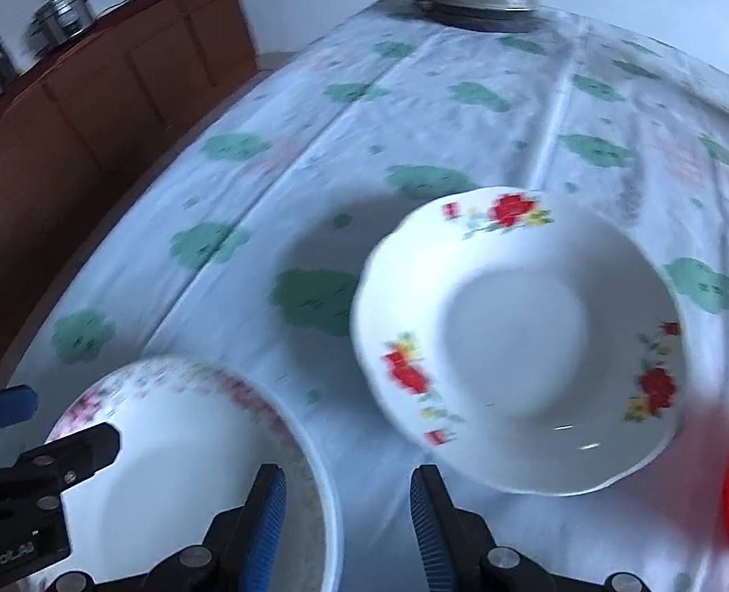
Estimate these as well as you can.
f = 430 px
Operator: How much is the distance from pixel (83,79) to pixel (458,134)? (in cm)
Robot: 178 cm
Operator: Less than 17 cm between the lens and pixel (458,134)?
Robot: No
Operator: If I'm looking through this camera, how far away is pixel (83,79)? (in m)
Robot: 1.33 m
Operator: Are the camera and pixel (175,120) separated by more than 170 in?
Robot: No
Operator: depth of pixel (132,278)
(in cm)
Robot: 28 cm
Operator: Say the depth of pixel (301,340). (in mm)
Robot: 233 mm
